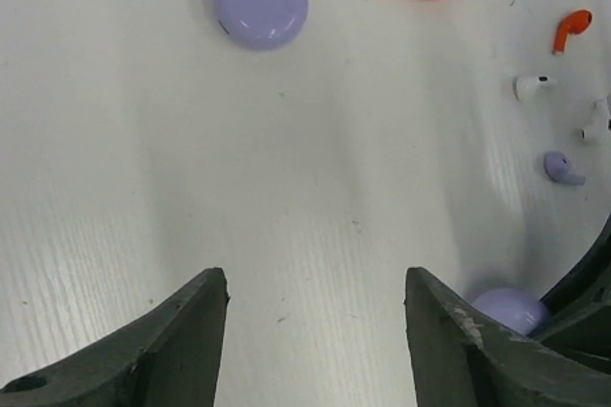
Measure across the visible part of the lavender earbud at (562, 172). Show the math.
Actual size ≈ 2.9 cm
Opposite edges: (545, 153), (574, 185)
Size in the image = √((574 - 545)² + (185 - 153)²) = 43 px
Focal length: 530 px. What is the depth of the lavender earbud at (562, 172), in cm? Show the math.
Depth = focal length × actual size / size in the image = 530 × 2.9 / 43 = 35.7 cm
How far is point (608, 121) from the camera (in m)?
0.340
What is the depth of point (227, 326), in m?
0.277
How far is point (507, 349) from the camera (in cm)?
8.9
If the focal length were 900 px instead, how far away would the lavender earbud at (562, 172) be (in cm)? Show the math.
Depth = focal length × actual size / size in the image = 900 × 2.9 / 43 = 60.7 cm
